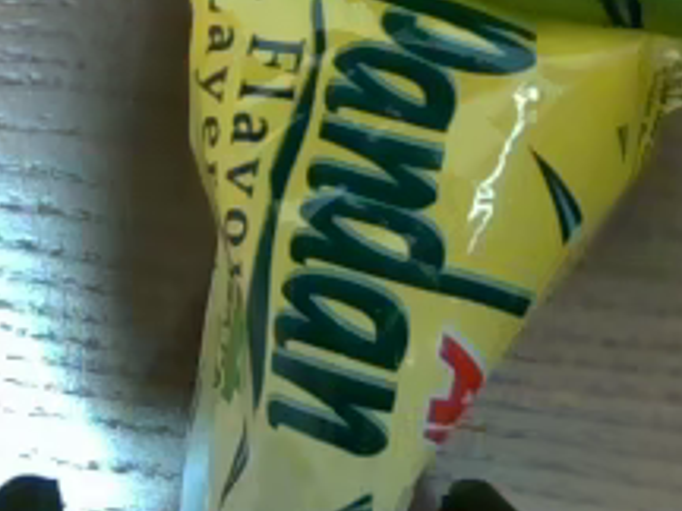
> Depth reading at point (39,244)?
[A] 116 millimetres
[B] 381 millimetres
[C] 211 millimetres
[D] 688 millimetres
A
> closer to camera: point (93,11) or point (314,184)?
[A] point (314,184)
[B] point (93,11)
A
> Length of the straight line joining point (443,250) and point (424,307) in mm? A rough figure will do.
5 millimetres
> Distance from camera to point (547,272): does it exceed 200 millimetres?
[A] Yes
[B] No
B
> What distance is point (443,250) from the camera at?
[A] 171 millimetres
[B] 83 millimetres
B
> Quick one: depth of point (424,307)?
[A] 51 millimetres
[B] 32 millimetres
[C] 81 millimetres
C
